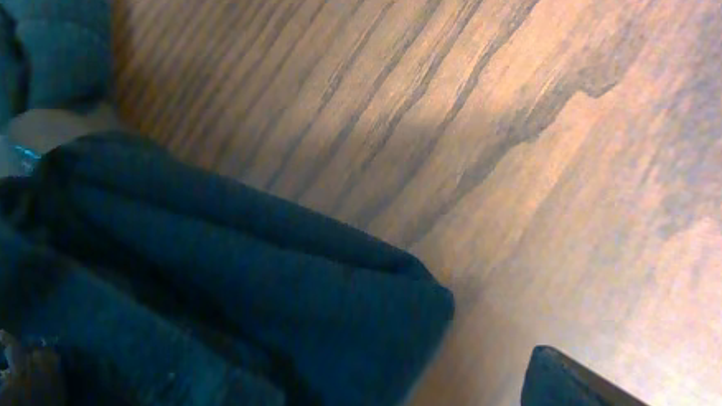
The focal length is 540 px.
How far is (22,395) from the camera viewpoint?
0.075 m

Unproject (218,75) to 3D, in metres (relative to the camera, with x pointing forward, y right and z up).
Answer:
(0.137, -0.038, 0.034)

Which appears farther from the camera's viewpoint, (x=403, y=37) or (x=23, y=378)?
(x=403, y=37)

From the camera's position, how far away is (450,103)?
0.134 m

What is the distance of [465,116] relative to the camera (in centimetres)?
13.3

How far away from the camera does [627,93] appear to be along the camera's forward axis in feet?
0.437

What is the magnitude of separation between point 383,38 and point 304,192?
0.145ft

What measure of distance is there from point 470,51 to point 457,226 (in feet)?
0.143

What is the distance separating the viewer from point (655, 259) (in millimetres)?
127

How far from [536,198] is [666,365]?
1.72 inches

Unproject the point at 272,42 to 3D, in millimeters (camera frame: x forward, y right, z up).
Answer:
(138, -23, 42)

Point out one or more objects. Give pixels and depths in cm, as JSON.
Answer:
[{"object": "dark cloth", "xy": [216, 278], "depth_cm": 10.5}]

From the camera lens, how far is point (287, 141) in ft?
0.438

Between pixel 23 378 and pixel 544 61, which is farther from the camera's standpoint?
pixel 544 61

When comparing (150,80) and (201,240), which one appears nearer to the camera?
(201,240)

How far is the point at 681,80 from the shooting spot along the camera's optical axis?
0.133 meters

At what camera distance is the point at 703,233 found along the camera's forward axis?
0.127 meters

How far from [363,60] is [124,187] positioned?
0.067 metres
